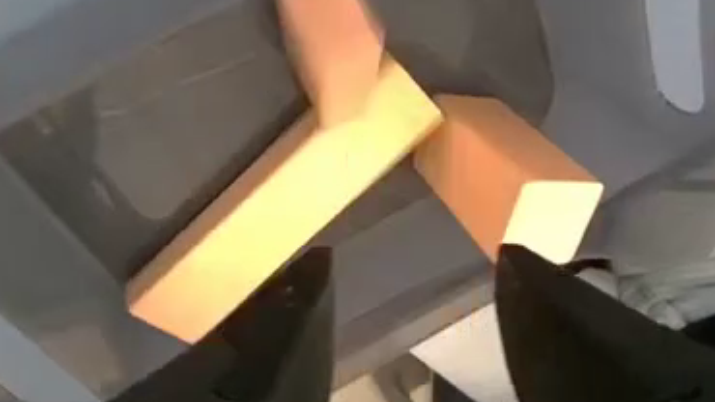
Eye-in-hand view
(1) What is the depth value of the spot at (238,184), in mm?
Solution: 199 millimetres
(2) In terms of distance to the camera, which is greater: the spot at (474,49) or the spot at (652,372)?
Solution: the spot at (474,49)
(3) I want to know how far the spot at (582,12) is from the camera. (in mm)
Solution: 200 millimetres
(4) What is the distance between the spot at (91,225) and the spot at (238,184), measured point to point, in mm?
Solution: 53 millimetres
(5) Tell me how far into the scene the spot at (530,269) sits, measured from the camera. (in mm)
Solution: 92 millimetres
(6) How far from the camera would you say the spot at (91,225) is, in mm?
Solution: 208 millimetres
